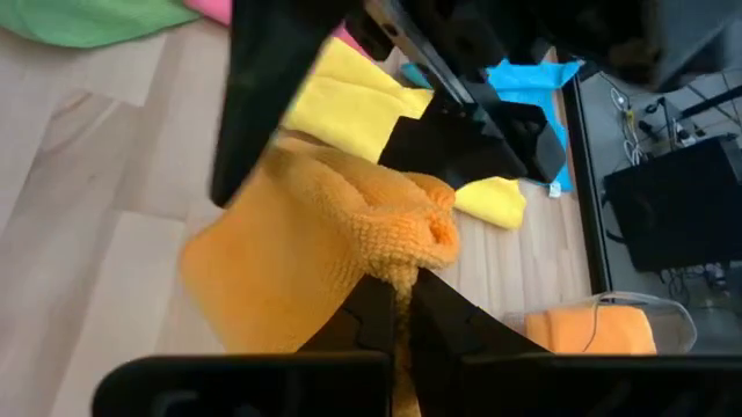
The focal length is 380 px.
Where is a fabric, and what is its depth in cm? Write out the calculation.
Location: (609, 330)
Opposite edges: (526, 330), (650, 330)
Apparent span = 650 − 526 = 124 px
True span ≈ 10.9 cm
Depth = focal length × true span / apparent span = 380 × 10.9 / 124 = 33.4 cm
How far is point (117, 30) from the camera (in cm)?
27.4
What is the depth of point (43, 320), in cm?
21.4
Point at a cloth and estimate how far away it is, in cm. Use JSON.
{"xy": [333, 219], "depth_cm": 11.0}
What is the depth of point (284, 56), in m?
0.101
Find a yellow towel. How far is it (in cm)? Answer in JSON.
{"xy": [351, 102], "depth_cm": 33.7}
